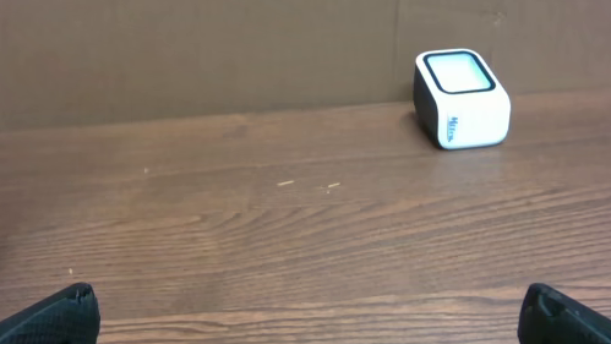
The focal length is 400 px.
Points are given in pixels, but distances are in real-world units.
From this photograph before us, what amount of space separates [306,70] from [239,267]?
0.362 m

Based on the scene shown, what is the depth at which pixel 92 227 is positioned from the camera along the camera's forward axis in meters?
0.394

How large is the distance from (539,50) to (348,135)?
32.9 centimetres

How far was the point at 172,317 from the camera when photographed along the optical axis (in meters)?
0.297

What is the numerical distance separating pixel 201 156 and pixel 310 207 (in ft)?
0.592

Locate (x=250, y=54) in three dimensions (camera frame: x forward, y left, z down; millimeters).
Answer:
(591, 83, -176)

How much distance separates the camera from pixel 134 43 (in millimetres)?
582

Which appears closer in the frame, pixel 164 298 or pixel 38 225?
pixel 164 298

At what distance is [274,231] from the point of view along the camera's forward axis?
1.226 feet

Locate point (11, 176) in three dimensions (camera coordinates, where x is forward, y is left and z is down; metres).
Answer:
(0.486, 0.364, 0.006)

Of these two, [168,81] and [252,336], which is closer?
[252,336]

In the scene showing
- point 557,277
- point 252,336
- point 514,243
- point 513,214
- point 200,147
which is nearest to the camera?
point 252,336

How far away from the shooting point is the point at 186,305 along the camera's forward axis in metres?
0.306

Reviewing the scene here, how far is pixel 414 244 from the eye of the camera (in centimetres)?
35.0

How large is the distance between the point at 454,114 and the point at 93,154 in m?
0.462

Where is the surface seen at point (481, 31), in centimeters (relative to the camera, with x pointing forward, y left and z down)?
(57.7, -25.8, -20.6)

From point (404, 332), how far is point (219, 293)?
14.2cm

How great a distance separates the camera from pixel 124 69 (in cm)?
60.2

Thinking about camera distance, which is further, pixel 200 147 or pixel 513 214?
pixel 200 147

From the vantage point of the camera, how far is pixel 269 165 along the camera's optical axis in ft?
1.560

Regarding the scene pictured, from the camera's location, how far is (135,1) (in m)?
0.551

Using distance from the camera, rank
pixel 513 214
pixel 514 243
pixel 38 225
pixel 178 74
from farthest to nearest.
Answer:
pixel 178 74, pixel 38 225, pixel 513 214, pixel 514 243

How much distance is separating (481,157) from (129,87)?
0.519 metres
